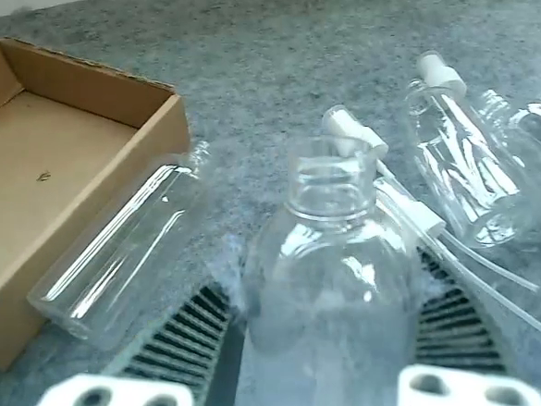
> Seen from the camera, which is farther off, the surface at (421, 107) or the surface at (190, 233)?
The surface at (421, 107)
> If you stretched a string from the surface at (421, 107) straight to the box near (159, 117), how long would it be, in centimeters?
17.1 centimetres
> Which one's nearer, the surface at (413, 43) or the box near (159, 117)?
The box near (159, 117)
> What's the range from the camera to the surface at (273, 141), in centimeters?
26.5 centimetres
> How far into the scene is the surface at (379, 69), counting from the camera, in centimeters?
30.5 centimetres
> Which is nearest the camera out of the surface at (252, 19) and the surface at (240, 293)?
The surface at (240, 293)
